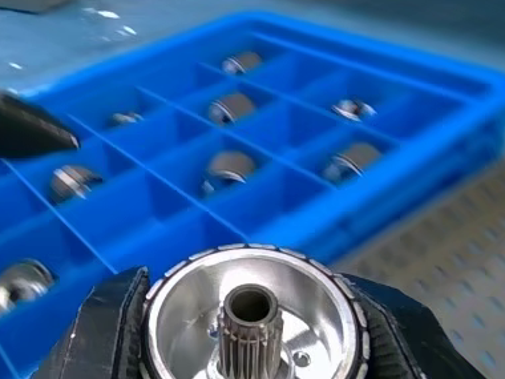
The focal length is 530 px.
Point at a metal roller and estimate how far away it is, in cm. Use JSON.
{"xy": [257, 345], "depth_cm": 7.7}
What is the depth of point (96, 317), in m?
0.081
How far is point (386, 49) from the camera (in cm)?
32.8
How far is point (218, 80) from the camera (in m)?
0.377
